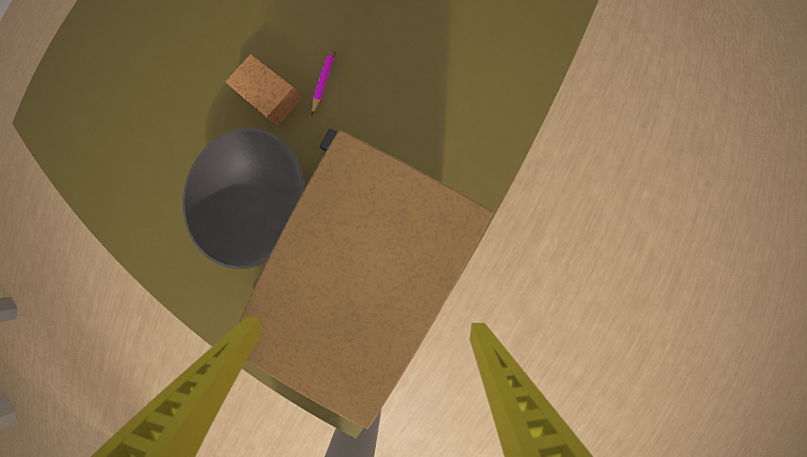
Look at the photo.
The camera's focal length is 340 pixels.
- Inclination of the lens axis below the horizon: 88 deg
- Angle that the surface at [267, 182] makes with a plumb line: 88 deg
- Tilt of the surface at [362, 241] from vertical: 90 deg
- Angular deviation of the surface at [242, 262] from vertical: 21 deg
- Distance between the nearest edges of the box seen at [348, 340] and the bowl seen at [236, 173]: 5.2 cm
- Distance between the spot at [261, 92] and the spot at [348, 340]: 31.7 cm
